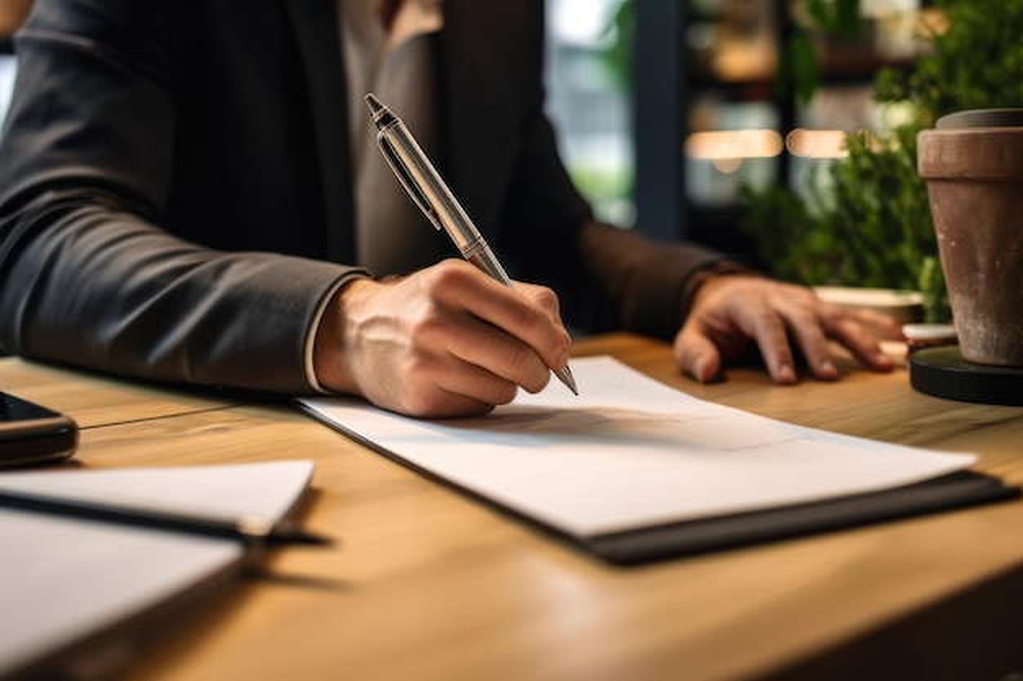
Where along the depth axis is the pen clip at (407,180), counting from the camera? Depth: 715 millimetres.
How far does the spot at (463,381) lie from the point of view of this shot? 667 millimetres or so.
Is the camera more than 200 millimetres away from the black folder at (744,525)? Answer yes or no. Yes.
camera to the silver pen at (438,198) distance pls Looks like 695 millimetres.
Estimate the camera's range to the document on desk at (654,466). Maybe 595 millimetres.
